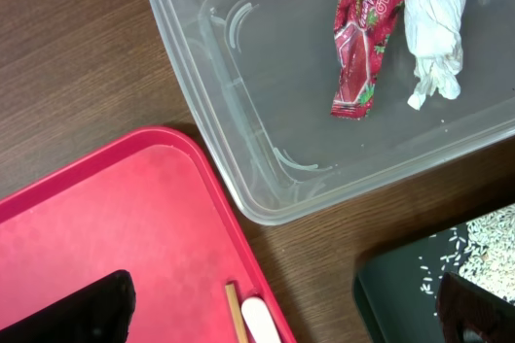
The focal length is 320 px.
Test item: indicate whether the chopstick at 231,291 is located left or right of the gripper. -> Left.
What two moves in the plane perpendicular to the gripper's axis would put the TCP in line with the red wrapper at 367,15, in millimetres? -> Right: 60mm, up: 80mm.
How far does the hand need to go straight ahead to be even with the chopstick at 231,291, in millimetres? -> Around 125mm.
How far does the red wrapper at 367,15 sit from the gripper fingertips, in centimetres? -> Around 22cm.
